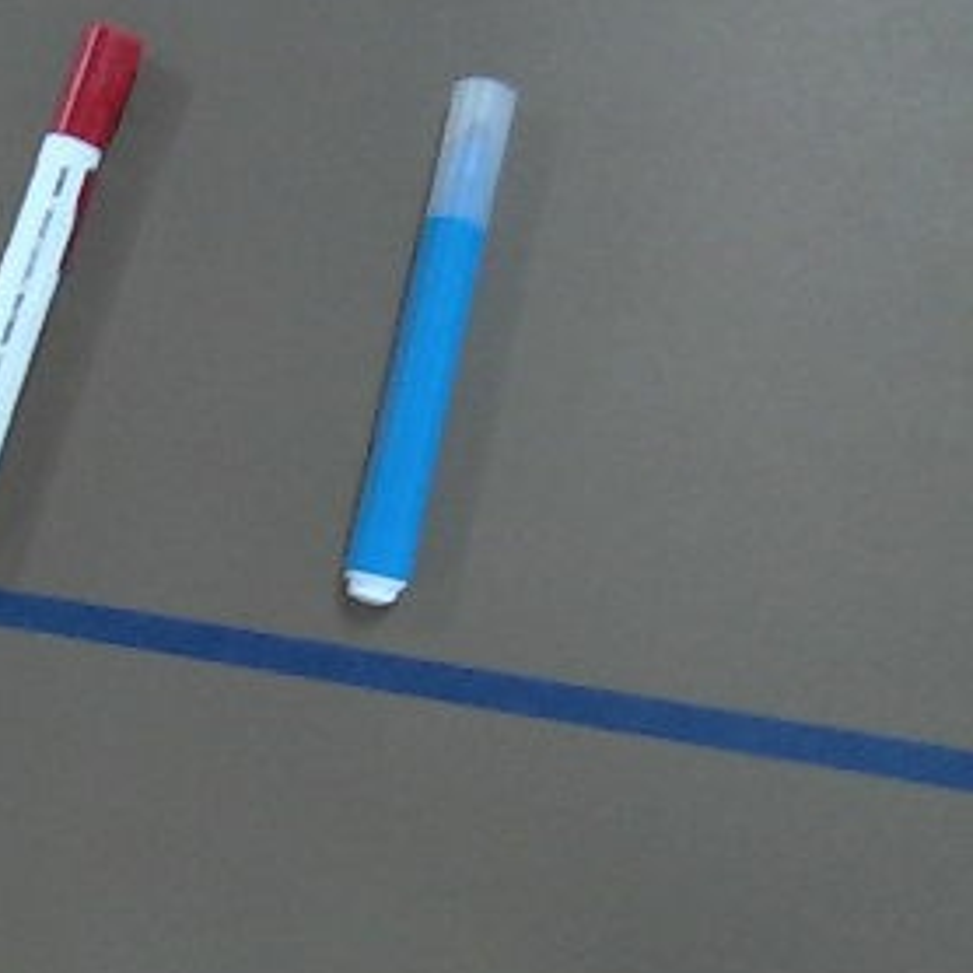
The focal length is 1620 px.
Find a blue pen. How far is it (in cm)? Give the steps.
Position in the image: (432, 334)
Opposite edges: (370, 604), (487, 78)
Size in pixels = sqrt((487 - 370)^2 + (604 - 78)^2) = 539 px
Physical size: about 12.8 cm
Depth = focal length * physical size / size in pixels = 1620 * 12.8 / 539 = 38.5 cm
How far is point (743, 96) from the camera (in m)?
0.380
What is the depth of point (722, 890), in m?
0.383
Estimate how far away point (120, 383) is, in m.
0.405
